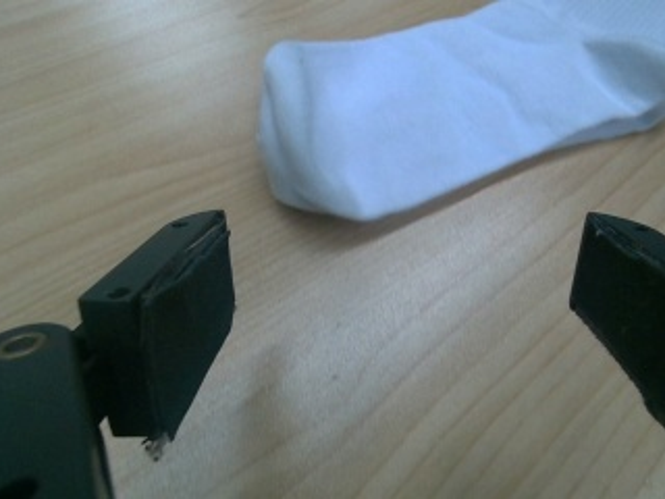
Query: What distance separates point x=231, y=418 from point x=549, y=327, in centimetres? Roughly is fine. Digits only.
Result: 10
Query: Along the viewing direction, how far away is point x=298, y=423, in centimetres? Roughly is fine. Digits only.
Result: 13
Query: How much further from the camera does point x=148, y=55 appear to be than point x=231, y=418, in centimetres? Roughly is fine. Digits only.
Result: 7
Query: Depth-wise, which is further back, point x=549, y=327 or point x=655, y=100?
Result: point x=655, y=100
